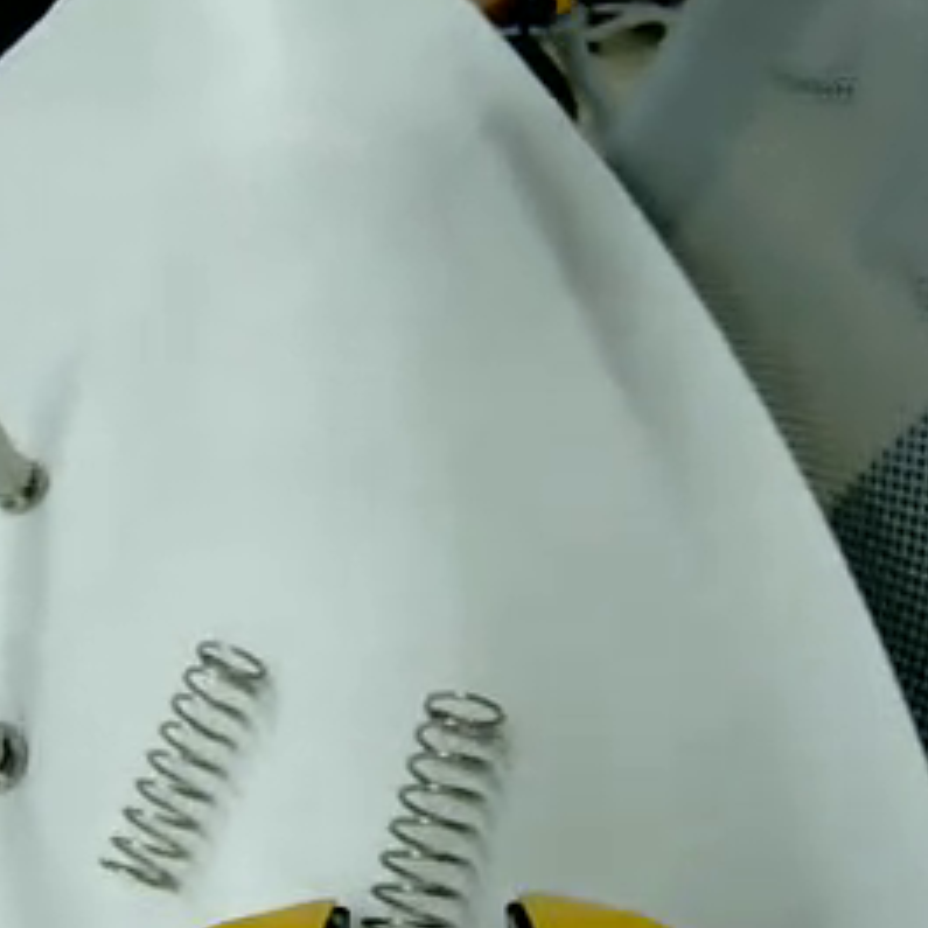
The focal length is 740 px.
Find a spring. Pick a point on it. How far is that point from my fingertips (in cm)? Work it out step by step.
Where the fingertips would meet: at (436, 906), depth ≈ 11.6 cm
Spring: at (446, 789), depth ≈ 14.1 cm
Ahead = object depth − fingertip depth = 14.1 − 11.6 = 2.5 cm
Right of the fingertips ≈ 0.3 cm
Down from the fingertips ≈ -1.3 cm
Distance = √(ahead² + right² + down²) = √(2.5² + 0.3² + (-1.3)²) = 2.8 cm
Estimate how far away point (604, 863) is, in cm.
13.2
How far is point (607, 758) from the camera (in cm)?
14.3
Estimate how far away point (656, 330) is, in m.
0.206
